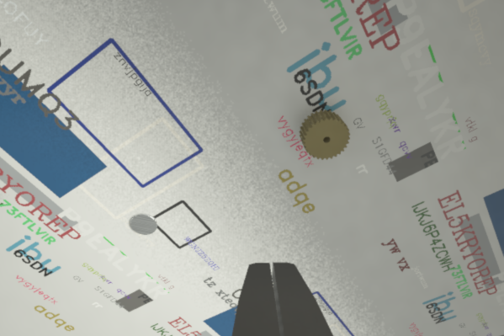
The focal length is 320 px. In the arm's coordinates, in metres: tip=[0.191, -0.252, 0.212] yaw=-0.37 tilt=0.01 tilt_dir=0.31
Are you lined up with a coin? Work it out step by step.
Coin: at (144, 224)
Going straight down, the gripper lands at: (245, 89)
Offset right in the picture ~ -0.098 m
Offset up in the picture ~ -0.129 m
Picture right, in the arm's axes = (cos(yaw), sin(yaw)) = (cos(-0.37), sin(-0.37)) = (0.932, -0.362)
Picture up, in the arm's axes = (-sin(yaw), cos(yaw)) = (0.362, 0.932)
Move = offset right * picture right + offset up * picture up = -0.098 * (0.932, -0.362) + (-0.129) * (0.362, 0.932) = (-0.138, -0.085) m
Target = tip + move = (0.191, -0.252) + (-0.138, -0.085) = (0.053, -0.337) m
Distance to move = sqrt((-0.138)**2 + (-0.085)**2) = 0.162 m
Lined up (within 0.02 m)? 0.162 >= 0.02, so no
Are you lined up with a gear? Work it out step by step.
Gear: at (324, 135)
Going straight down, the gripper lands at: (245, 89)
Offset right in the picture ~ 0.059 m
Offset up in the picture ~ -0.032 m
Picture right, in the arm's axes = (cos(yaw), sin(yaw)) = (cos(-0.37), sin(-0.37)) = (0.932, -0.362)
Picture up, in the arm's axes = (-sin(yaw), cos(yaw)) = (0.362, 0.932)
Move = offset right * picture right + offset up * picture up = 0.059 * (0.932, -0.362) + (-0.032) * (0.362, 0.932) = (0.043, -0.051) m
Target = tip + move = (0.191, -0.252) + (0.043, -0.051) = (0.234, -0.303) m
Distance to move = sqrt(0.043**2 + (-0.051)**2) = 0.067 m
Lined up (within 0.02 m)? 0.067 >= 0.02, so no
